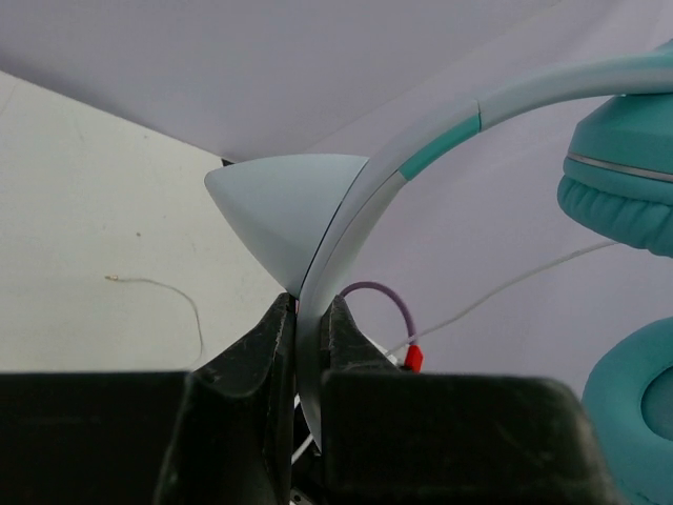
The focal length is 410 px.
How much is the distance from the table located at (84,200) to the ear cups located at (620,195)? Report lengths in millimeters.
about 622 millimetres

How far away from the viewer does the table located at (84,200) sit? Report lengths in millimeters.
about 566 millimetres

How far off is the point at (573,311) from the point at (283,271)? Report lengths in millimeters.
about 804 millimetres

